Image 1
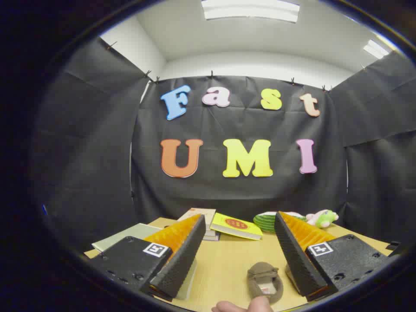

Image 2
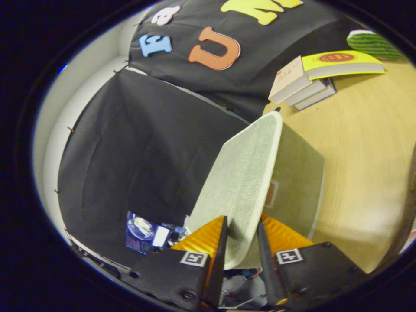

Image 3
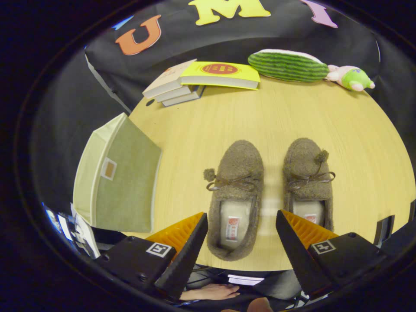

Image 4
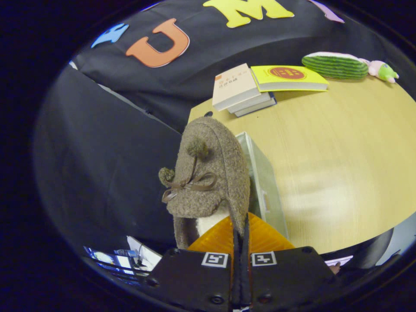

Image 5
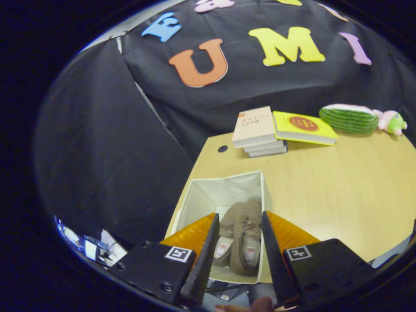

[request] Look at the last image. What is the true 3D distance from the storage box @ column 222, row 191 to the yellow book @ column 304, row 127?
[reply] Close to 39.5 centimetres.
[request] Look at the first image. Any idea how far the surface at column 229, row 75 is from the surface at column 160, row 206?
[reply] It's about 134.9 centimetres.
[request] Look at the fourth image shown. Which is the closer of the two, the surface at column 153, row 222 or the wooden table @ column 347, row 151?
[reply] The wooden table @ column 347, row 151 is closer to the camera.
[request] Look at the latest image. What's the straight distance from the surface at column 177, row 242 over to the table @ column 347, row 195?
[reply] approx 43.8 centimetres
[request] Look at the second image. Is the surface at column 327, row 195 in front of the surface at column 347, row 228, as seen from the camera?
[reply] nope
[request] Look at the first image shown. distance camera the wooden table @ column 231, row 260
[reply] It's 38.0 centimetres away.
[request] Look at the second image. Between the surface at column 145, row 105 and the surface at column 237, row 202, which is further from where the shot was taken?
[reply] Looks like the surface at column 145, row 105.
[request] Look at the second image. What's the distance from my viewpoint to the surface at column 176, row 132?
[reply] Maybe 96.5 centimetres.
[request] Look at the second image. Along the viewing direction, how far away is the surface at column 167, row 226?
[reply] Depth: 93.1 centimetres.
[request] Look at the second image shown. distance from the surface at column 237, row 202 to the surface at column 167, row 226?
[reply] Just about 101.6 centimetres.
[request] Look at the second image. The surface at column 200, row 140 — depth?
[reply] Roughly 98.7 centimetres from the viewpoint.
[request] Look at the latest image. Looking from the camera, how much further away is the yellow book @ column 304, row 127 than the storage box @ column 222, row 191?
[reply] 5.9 centimetres farther.
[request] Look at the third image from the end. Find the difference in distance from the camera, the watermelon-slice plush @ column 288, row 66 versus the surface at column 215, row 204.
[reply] Estimated 11.4 centimetres.
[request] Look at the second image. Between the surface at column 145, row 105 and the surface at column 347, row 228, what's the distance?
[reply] Roughly 121.0 centimetres.
